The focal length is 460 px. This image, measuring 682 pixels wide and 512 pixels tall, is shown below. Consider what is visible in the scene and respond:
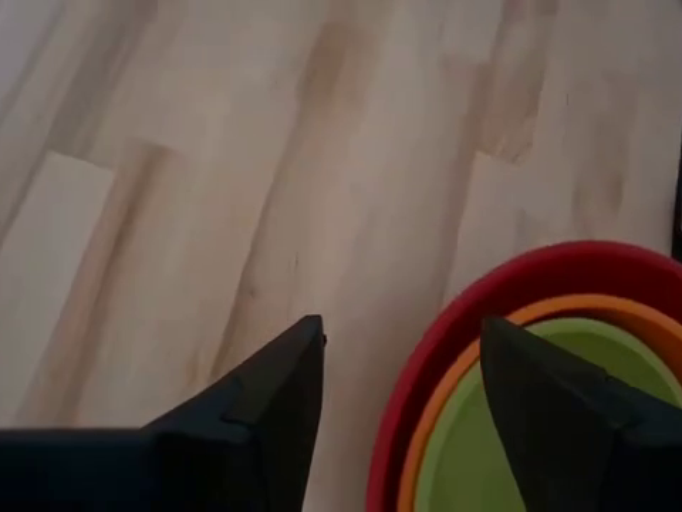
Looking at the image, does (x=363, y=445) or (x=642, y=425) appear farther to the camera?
(x=363, y=445)

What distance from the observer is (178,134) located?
31.5 cm

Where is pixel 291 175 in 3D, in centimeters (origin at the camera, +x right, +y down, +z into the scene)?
(-3.4, -5.6, 32.6)

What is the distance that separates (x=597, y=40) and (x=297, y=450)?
470 mm

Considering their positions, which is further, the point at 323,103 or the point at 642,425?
the point at 323,103

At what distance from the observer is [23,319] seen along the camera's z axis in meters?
0.28

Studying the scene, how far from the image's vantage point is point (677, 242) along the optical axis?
0.38 m

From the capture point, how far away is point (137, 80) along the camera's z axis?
31.6 cm

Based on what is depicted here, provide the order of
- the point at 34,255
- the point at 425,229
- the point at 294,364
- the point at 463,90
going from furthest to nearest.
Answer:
the point at 463,90 → the point at 425,229 → the point at 34,255 → the point at 294,364

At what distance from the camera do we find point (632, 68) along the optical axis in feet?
1.35

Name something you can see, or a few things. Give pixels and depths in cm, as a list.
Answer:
- orange bowl [594,305]: 24.2 cm

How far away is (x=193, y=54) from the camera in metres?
0.33

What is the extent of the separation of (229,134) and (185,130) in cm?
2.9

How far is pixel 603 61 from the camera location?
1.329 ft

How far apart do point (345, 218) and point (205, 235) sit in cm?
9.6

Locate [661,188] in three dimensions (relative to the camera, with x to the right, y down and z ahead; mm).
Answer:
(288, -61, 394)

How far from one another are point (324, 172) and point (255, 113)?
0.06 meters

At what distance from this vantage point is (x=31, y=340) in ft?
0.91
